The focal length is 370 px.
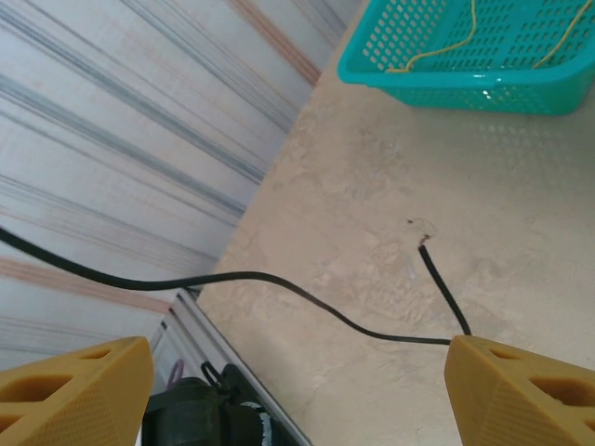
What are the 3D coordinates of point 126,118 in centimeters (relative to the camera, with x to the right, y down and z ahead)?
(-25.2, -15.3, 54.5)

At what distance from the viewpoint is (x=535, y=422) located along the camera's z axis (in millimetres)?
61

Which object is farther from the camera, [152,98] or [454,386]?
[152,98]

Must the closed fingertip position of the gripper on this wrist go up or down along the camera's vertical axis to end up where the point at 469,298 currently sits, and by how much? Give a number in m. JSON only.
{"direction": "down", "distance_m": 0.040}

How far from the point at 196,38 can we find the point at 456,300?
523 millimetres

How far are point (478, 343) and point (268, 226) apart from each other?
507mm

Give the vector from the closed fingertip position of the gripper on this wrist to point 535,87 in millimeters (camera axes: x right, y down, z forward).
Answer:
(183, -135, 183)

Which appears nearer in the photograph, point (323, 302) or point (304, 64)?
point (323, 302)

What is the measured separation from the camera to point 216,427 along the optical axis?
1.158 ft

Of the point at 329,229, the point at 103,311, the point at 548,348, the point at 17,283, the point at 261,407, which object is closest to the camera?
the point at 548,348

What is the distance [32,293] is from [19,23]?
1.206 ft

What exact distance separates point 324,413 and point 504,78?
14.47 inches

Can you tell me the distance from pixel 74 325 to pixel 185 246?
0.709ft

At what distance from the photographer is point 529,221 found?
335 mm

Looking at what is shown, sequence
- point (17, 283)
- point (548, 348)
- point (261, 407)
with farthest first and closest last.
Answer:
point (17, 283)
point (261, 407)
point (548, 348)

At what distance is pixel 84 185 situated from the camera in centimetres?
53.9

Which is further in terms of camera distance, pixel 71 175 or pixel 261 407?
pixel 71 175

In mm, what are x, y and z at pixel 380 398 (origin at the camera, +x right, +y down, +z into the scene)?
(86, 178, 365)

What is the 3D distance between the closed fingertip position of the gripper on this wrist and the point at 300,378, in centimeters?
37.6

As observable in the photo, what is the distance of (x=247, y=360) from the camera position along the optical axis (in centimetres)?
50.5

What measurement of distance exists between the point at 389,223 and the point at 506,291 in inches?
5.79

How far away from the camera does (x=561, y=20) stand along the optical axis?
14.99 inches

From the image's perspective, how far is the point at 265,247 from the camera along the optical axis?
56.9 cm

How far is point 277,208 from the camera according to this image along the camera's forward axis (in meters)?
0.585

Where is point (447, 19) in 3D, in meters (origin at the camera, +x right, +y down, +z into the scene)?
(0.203, -0.267, 0.483)

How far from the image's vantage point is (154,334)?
685mm

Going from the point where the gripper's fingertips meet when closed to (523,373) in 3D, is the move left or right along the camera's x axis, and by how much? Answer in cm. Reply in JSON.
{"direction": "right", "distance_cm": 4.4}
